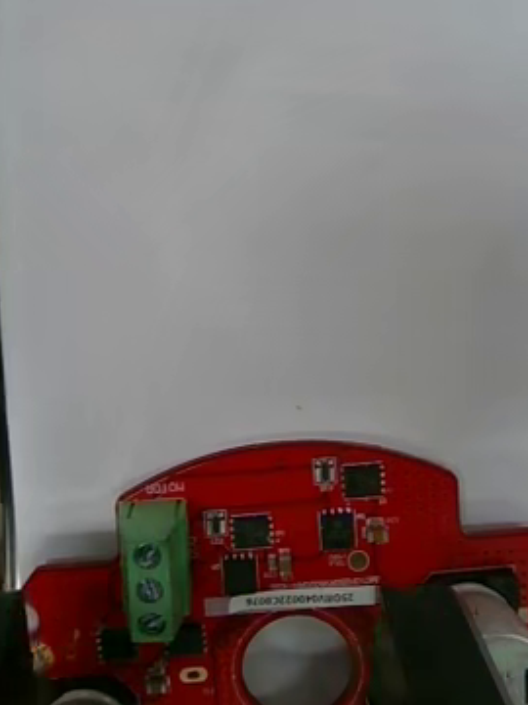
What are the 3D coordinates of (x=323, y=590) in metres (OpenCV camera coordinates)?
(0.009, 0.038, 0.130)

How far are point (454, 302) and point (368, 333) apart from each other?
1.4cm

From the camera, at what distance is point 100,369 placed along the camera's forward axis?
0.118m

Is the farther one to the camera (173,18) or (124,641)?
(124,641)

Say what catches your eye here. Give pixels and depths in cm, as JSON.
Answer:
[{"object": "round red circuit board", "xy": [294, 564], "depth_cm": 12.8}]

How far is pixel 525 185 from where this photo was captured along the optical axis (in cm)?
11.6

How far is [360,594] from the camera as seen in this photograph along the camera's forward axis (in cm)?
13.0

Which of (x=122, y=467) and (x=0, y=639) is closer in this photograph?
(x=0, y=639)

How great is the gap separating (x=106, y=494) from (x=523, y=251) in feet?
0.247

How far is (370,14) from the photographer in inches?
4.14

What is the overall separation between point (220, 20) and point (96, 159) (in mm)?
26

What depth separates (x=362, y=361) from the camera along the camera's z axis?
0.400 feet

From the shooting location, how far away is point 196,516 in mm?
126

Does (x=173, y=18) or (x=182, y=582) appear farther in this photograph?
(x=182, y=582)

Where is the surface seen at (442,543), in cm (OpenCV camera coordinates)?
(2.8, 3.0, 13.0)

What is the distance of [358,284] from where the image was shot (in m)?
0.118

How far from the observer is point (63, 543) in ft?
0.417

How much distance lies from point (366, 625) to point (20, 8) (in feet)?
0.357
